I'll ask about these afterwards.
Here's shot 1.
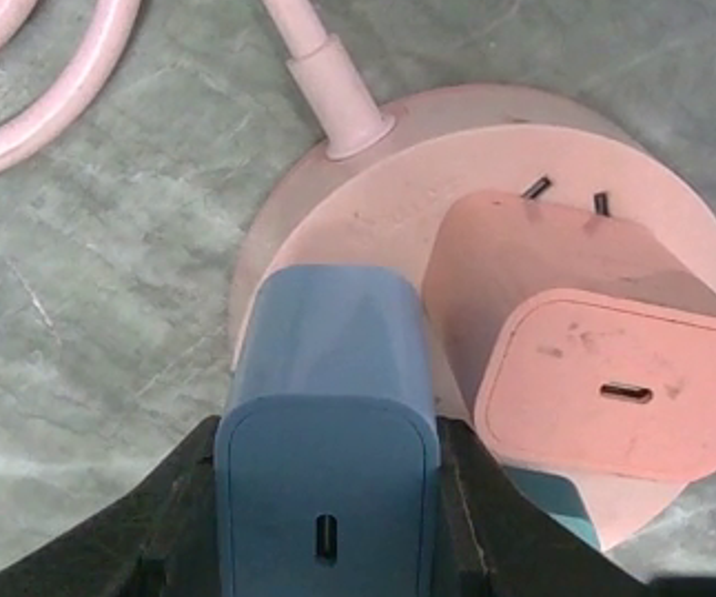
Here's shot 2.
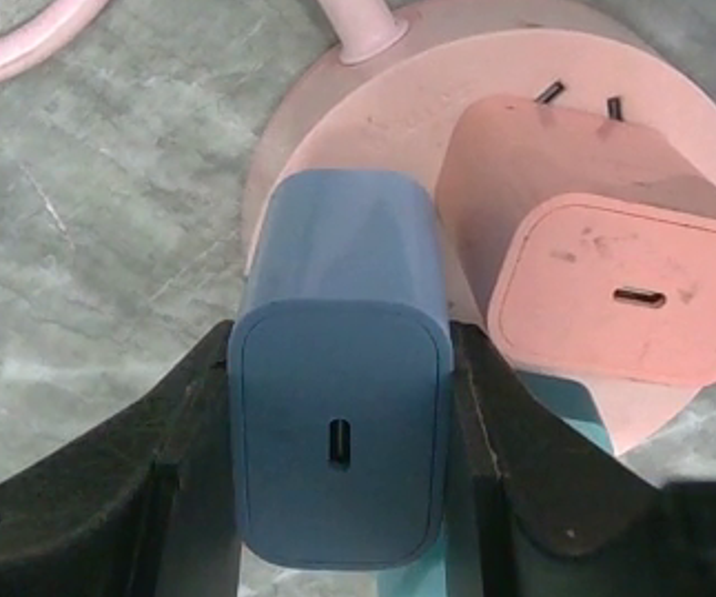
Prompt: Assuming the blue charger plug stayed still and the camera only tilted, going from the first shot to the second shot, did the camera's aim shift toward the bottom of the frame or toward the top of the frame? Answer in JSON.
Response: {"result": "toward the bottom of the frame"}

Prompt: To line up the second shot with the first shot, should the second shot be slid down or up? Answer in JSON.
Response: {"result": "down"}

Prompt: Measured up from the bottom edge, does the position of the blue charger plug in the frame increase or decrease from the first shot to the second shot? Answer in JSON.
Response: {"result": "increase"}

